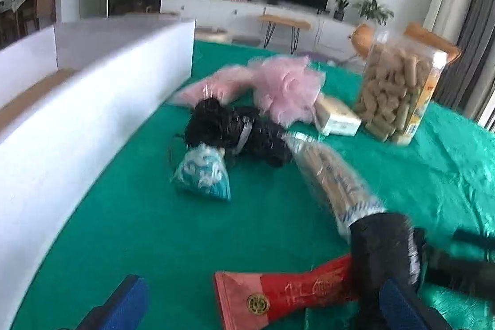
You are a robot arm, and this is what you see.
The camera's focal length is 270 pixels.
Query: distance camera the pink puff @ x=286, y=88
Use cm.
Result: 30.0 cm.
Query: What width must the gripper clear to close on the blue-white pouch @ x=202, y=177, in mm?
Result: 44 mm.
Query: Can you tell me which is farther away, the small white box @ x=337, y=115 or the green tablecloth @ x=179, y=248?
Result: The small white box.
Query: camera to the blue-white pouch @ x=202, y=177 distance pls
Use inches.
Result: 8.4 in.
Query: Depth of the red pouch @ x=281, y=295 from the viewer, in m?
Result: 0.159 m.
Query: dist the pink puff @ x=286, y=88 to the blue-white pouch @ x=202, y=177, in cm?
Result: 16.0 cm.
